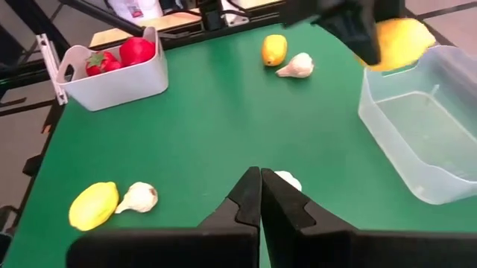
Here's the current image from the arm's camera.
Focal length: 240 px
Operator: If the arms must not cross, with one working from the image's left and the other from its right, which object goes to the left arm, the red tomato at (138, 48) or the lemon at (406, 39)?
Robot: the red tomato
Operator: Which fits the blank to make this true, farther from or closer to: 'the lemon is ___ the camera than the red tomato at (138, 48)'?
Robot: closer to
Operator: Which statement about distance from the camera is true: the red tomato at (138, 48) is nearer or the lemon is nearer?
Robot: the lemon is nearer
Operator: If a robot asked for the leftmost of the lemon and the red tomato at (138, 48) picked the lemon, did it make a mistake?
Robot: yes
